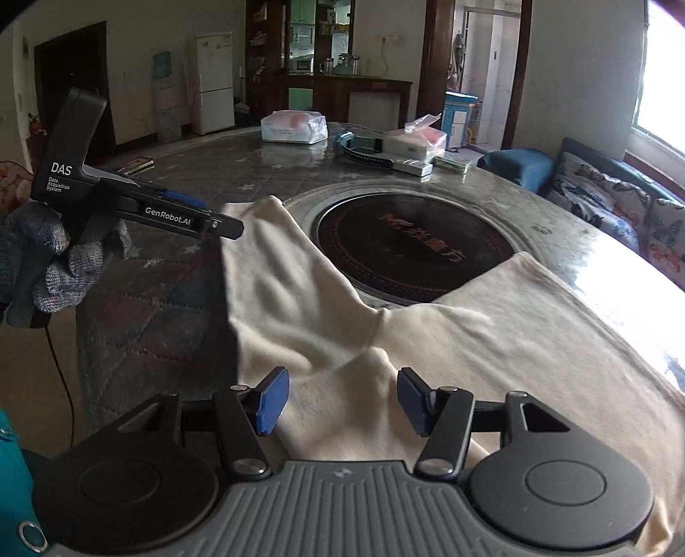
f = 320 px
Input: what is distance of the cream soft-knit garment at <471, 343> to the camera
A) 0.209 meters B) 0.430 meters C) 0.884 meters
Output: A) 0.209 meters
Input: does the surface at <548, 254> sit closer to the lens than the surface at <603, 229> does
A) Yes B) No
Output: A) Yes
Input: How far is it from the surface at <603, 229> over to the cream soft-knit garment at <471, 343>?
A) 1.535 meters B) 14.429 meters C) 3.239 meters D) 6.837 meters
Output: A) 1.535 meters
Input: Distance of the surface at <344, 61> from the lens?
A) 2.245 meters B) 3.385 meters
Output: A) 2.245 meters
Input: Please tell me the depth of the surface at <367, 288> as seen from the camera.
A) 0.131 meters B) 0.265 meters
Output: B) 0.265 meters
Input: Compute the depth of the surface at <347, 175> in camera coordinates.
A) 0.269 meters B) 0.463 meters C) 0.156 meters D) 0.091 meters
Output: B) 0.463 meters
